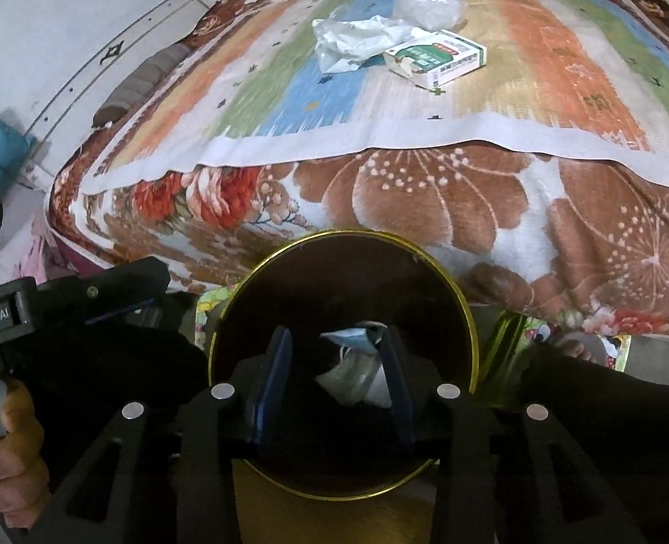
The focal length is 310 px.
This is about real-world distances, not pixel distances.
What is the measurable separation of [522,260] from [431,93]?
185 mm

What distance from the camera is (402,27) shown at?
27.9 cm

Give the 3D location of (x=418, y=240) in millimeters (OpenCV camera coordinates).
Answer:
(73, -27, 258)

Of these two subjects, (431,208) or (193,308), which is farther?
(193,308)

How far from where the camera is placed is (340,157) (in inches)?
10.15

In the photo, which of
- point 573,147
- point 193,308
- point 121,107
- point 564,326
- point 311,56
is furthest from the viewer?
point 193,308

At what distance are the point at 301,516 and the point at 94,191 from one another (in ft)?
2.15

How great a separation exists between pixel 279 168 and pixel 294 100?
12.6 centimetres

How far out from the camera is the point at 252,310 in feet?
1.05

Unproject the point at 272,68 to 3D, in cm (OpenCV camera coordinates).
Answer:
(-10.4, -33.5, 41.9)

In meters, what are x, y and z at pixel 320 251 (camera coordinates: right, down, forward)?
(-0.014, -0.021, 0.309)

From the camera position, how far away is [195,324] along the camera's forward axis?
0.65m

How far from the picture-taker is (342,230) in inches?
11.22

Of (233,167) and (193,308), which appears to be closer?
(233,167)

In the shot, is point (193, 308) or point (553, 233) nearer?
point (553, 233)

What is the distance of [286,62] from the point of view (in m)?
0.41

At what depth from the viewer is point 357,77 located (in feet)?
1.03

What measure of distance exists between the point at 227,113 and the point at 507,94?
1.194 ft

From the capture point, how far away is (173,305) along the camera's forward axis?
0.93 meters

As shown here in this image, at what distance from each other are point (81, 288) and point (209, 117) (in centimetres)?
40.4

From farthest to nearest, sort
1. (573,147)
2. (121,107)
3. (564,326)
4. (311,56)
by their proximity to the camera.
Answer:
1. (121,107)
2. (311,56)
3. (564,326)
4. (573,147)

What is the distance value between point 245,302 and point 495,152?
276 millimetres

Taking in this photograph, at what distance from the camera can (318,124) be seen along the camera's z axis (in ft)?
0.96
